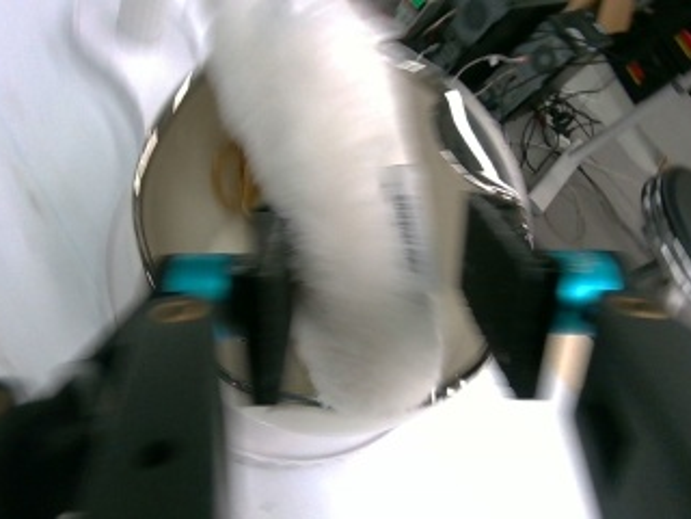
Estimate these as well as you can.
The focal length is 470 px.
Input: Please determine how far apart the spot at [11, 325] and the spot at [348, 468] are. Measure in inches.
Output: Roughly 5.7 in
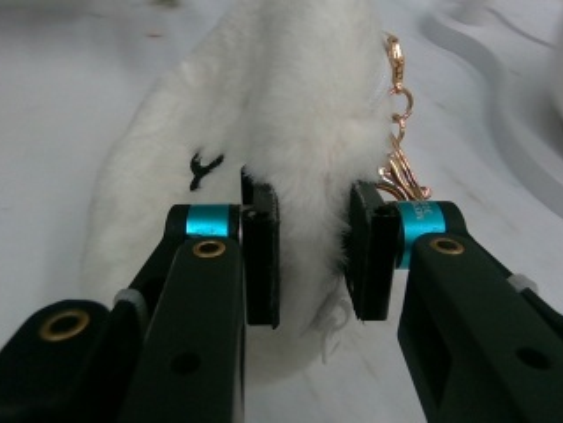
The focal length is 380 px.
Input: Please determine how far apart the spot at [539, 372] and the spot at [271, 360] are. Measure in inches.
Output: Roughly 3.6 in
